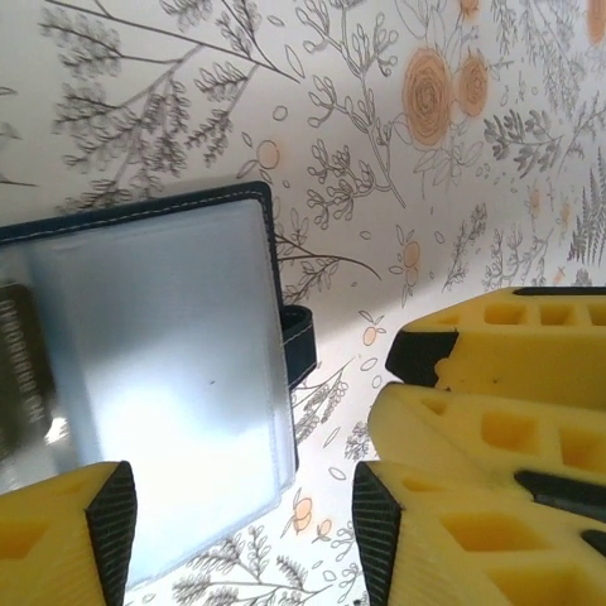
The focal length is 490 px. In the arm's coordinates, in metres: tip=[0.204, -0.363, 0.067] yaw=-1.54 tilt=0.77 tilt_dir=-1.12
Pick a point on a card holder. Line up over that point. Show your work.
Card holder: pixel (159, 354)
Spot straight below the gripper: (138, 423)
Gap right in the picture ≈ 0.007 m
Gap up in the picture ≈ 0.017 m
Picture right, in the arm's axes = (cos(yaw), sin(yaw)) = (cos(-1.54), sin(-1.54)) = (0.031, -1.000)
Picture up, in the arm's axes = (-sin(yaw), cos(yaw)) = (1.000, 0.031)
Move = gap right × picture right + gap up × picture up = 0.007 × (0.031, -1.000) + 0.017 × (1.000, 0.031) = (0.017, -0.006) m
New position = tip + move = (0.204, -0.363) + (0.017, -0.006) = (0.221, -0.369) m
Length of the move = √(0.017² + (-0.006)²) = 0.018 m
Lined up before moving (within 0.02 m)? 0.018 < 0.02, so yes
